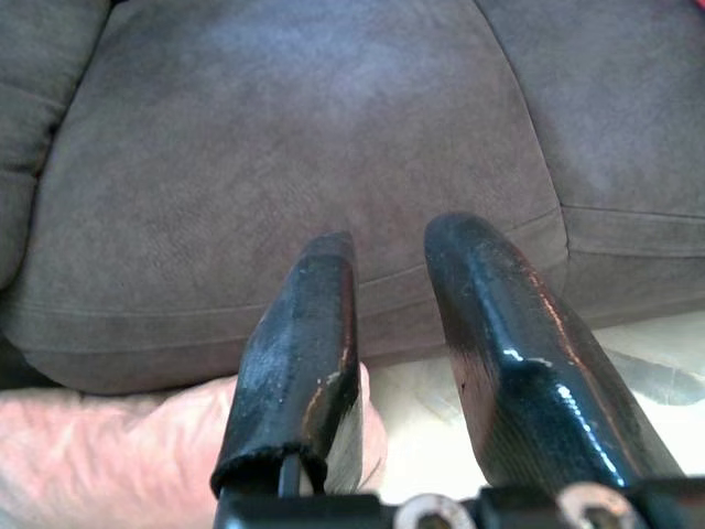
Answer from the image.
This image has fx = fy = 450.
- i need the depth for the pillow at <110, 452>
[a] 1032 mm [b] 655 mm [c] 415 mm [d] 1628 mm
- c
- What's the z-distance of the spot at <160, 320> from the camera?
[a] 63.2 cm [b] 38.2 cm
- b
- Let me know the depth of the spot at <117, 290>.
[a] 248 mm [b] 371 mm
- b
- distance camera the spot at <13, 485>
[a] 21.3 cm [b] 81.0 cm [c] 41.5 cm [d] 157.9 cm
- c
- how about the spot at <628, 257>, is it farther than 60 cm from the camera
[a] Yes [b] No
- b
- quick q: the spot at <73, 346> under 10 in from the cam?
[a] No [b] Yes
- a
